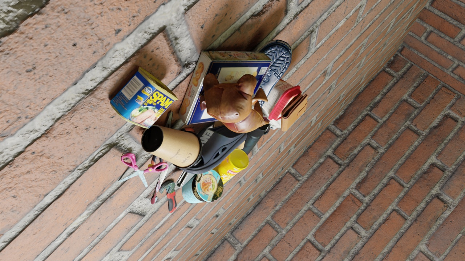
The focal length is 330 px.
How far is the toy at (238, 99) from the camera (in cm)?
72.4
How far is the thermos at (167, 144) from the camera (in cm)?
75.7
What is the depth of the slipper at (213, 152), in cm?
90.8
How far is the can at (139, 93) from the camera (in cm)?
60.3
